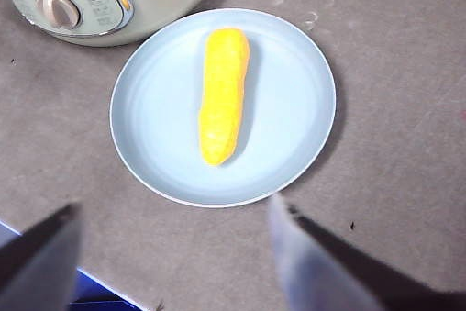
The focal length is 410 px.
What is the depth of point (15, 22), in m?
0.500
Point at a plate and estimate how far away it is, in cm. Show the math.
Position in the image: (289, 97)
Edge pixels: (110, 107), (335, 107)
Span in pixels = 335 − 110 = 225 px
Physical span ≈ 20.1 cm
Distance from the camera = focal length × physical span / span in pixels = 410 × 20.1 / 225 = 36.6 cm
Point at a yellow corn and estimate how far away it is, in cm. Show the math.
Position in the image: (226, 49)
Edge pixels: (214, 165), (229, 29)
Span in pixels = √((229 − 214)² + (165 − 29)²) = 137 px
Physical span ≈ 12.7 cm
Distance from the camera = focal length × physical span / span in pixels = 410 × 12.7 / 137 = 38.0 cm
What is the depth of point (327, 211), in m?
0.329
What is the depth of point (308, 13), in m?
0.416
